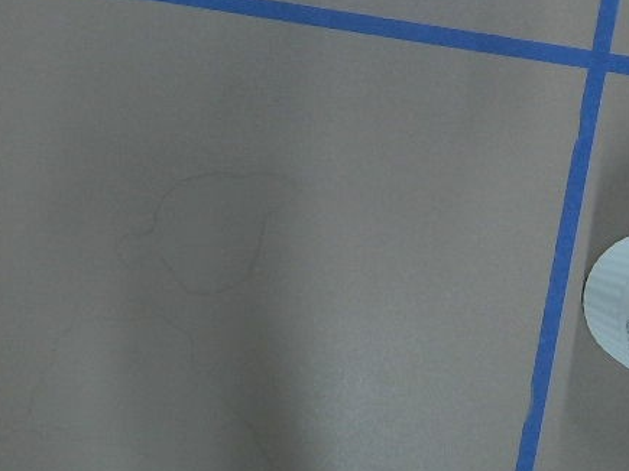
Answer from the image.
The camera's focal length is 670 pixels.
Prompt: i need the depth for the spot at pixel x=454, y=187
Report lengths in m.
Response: Roughly 0.370 meters.

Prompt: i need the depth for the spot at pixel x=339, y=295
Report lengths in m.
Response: Roughly 0.377 meters.

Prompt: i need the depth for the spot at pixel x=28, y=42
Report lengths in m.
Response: Roughly 0.377 meters.

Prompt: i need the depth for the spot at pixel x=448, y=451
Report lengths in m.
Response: Roughly 0.380 meters.

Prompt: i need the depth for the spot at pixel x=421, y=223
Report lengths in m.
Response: Roughly 0.373 meters.

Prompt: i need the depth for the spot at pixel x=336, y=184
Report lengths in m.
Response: Roughly 0.374 meters.

